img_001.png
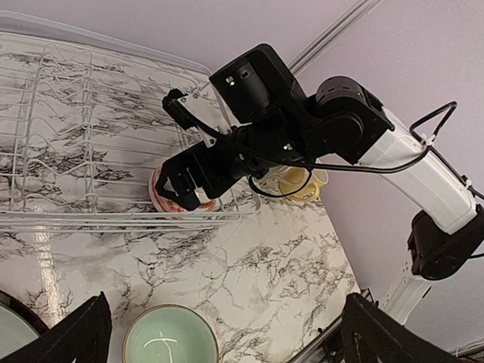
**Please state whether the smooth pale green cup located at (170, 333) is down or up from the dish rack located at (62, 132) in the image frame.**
Down

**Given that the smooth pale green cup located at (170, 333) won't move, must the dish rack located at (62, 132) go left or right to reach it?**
Right

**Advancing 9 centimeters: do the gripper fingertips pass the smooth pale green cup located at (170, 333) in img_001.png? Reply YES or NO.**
NO

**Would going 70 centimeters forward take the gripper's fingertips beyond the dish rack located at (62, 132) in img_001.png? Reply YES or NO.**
YES

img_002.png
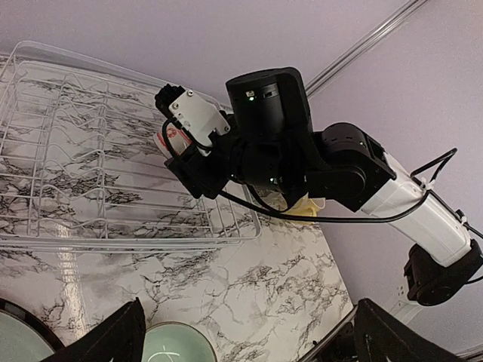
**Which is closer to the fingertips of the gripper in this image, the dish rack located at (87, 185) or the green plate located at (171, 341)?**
The green plate

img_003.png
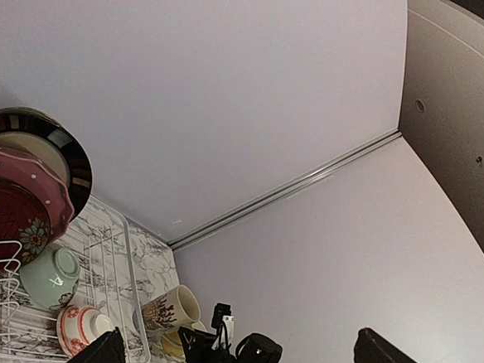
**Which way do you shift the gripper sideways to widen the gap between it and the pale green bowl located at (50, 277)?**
Right

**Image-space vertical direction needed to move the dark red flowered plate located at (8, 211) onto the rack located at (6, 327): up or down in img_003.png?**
Down

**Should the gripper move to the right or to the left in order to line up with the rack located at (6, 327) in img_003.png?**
Left

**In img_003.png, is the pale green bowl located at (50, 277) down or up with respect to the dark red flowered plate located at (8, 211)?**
Down

